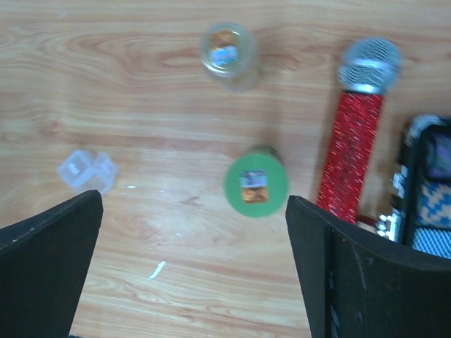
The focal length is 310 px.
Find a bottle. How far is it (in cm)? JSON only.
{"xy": [230, 58], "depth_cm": 24.1}
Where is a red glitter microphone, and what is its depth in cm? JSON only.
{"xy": [372, 57], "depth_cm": 26.2}
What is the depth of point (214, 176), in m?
0.35
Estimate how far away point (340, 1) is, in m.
0.31
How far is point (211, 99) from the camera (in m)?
0.34
